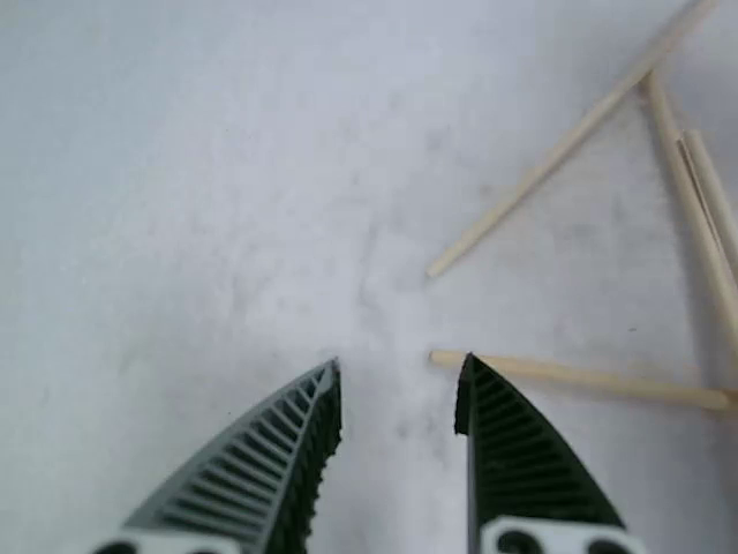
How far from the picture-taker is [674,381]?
150 mm

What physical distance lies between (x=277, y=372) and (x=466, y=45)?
0.445 ft

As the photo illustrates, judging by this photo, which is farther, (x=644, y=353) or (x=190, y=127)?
(x=190, y=127)

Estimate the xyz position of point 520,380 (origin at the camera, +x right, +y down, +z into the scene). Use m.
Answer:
(0.049, 0.033, 0.159)

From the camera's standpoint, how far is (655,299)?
6.18 inches

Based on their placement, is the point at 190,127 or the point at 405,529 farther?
the point at 190,127

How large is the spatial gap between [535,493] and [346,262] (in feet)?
0.359

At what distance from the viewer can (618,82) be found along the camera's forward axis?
0.584 ft

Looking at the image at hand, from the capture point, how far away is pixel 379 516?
157mm

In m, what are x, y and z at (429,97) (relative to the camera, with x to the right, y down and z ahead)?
(0.026, -0.063, 0.191)

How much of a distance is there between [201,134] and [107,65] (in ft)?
0.206

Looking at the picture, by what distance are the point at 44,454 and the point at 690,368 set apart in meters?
0.211

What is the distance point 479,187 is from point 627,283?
0.055 metres

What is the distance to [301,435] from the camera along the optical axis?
10.0 cm

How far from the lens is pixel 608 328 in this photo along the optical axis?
0.517 feet

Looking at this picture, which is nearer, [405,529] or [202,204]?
[405,529]

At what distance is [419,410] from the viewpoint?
16.2cm

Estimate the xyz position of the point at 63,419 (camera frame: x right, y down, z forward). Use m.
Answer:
(-0.104, 0.053, 0.187)

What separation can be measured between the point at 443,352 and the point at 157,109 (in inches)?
5.99

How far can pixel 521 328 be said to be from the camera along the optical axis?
16.3 cm

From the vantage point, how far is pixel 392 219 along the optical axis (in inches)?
7.12
